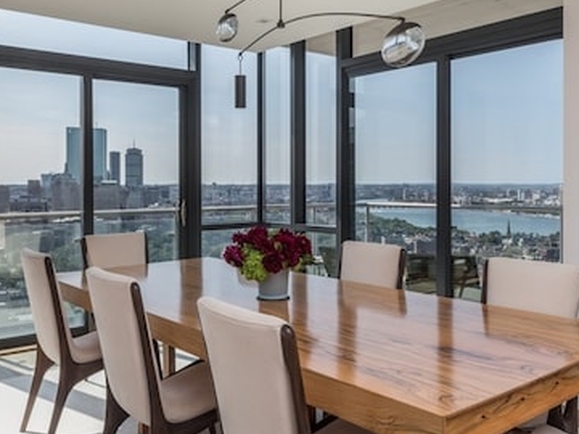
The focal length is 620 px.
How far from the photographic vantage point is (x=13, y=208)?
478 cm

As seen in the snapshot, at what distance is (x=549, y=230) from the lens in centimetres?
385

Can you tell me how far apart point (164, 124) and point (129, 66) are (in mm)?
603

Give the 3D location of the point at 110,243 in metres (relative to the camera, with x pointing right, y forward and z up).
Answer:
(-1.15, 3.96, -0.17)

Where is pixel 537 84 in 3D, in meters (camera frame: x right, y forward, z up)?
(1.55, 3.87, 0.83)

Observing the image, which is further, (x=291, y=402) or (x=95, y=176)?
(x=95, y=176)

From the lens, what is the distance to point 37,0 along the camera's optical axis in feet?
13.5

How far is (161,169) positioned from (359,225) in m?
1.85

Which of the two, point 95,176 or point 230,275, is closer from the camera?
point 230,275

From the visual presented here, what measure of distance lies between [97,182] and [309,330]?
3.53 meters

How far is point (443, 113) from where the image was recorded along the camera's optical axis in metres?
4.39

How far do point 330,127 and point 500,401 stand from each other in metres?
4.15

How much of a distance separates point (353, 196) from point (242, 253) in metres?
2.73

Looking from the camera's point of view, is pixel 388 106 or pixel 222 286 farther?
pixel 388 106

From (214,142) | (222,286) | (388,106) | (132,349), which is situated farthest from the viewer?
(214,142)

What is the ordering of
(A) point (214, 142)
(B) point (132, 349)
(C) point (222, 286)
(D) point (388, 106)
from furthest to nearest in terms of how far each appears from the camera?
(A) point (214, 142)
(D) point (388, 106)
(C) point (222, 286)
(B) point (132, 349)

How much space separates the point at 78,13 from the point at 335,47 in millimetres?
2100

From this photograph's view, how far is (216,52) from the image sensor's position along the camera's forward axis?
19.0 ft

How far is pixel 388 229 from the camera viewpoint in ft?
16.3

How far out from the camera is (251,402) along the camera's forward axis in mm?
1580

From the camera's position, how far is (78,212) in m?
5.10

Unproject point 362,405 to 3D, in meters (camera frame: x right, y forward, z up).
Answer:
(0.18, 1.53, -0.47)

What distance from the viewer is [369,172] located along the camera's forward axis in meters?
5.11
